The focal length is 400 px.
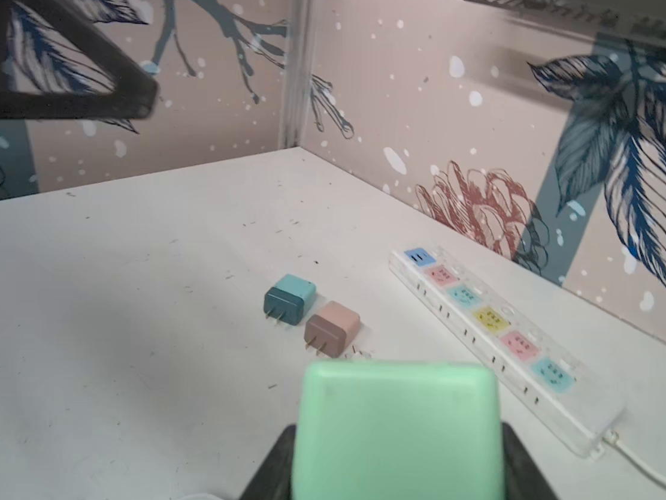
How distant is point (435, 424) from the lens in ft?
0.25

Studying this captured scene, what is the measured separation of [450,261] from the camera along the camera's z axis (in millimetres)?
537

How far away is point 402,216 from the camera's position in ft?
2.27

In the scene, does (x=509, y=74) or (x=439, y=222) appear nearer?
(x=509, y=74)

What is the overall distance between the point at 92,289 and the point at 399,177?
522 millimetres

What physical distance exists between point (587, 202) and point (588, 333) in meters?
0.19

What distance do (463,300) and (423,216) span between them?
10.11 inches

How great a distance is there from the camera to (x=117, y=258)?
1.670 feet

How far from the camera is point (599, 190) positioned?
0.54 meters

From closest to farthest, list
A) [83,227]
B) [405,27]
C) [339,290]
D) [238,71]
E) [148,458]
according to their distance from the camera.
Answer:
1. [148,458]
2. [339,290]
3. [83,227]
4. [405,27]
5. [238,71]

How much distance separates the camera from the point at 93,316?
1.422ft

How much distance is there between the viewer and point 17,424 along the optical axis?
34.3cm

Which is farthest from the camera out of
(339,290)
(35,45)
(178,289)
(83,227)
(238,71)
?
(238,71)

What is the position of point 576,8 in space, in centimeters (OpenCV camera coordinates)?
(26.5, -24.6, 38.3)

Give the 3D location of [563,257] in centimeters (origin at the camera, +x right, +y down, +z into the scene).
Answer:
(37.3, 1.2, 60.2)

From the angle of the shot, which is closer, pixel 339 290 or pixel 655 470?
pixel 655 470

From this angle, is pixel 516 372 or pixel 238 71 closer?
pixel 516 372

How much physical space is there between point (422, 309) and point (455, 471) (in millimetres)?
433

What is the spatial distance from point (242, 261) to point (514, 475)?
480 mm

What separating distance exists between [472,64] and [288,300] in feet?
1.55

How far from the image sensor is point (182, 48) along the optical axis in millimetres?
708

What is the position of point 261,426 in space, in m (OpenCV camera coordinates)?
(-0.054, 0.133, 0.356)

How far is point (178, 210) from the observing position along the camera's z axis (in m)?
0.61
